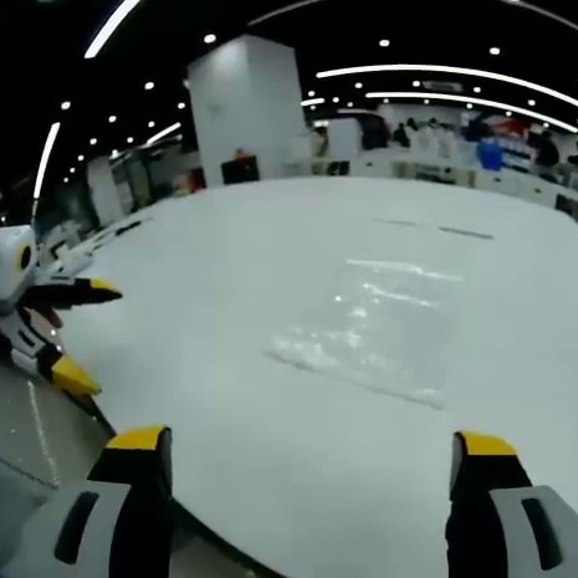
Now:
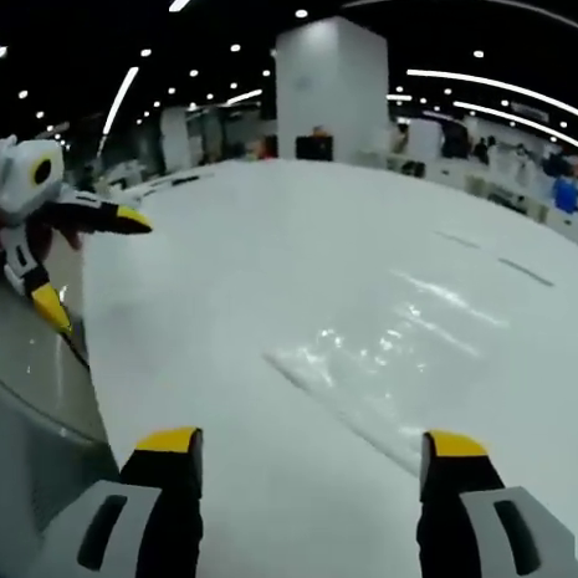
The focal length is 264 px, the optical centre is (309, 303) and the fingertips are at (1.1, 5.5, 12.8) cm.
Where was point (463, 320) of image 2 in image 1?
[422, 287]
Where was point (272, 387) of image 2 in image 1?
[282, 374]
